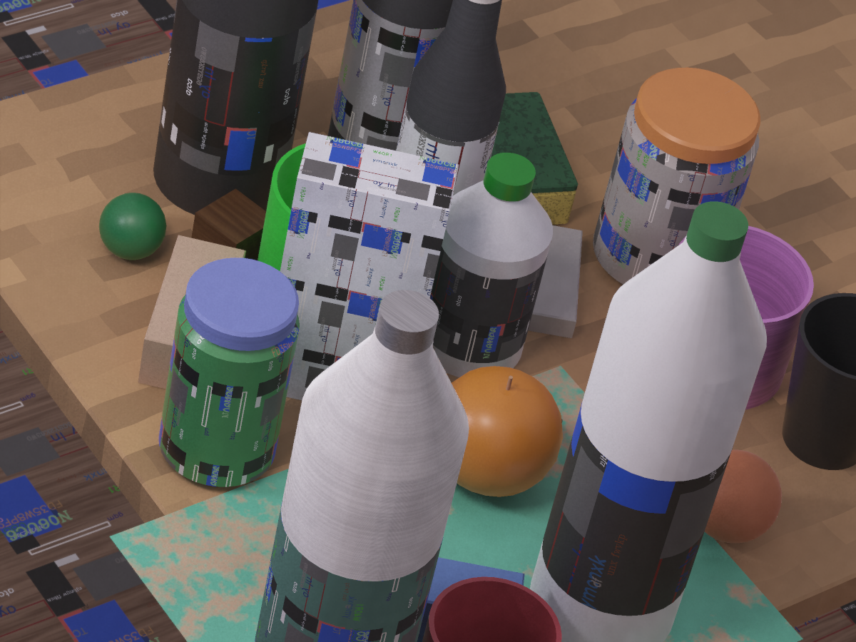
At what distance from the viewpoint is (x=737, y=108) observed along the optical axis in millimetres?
2029

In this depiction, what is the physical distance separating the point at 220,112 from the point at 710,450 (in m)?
0.440

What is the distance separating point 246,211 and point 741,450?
13.96 inches

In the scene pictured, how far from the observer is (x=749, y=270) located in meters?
2.054

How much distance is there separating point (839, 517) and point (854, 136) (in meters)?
0.373

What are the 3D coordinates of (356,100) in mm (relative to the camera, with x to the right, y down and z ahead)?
(-47, -143, 2063)

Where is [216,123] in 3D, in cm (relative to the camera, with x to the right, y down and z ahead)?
(-13.4, -12.6, 201.6)

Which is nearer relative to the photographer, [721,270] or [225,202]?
[721,270]

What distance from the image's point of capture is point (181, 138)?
2.039m

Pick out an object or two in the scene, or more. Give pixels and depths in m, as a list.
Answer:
- ball (745, 499): 1.902 m

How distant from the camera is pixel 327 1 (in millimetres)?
3641

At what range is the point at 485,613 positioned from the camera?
5.916 feet

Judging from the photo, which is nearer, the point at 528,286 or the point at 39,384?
the point at 528,286

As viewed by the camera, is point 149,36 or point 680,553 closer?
point 680,553

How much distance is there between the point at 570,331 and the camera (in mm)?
2043

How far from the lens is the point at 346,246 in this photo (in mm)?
1875

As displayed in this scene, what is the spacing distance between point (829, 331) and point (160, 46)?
1664 mm

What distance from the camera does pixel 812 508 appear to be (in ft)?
6.477
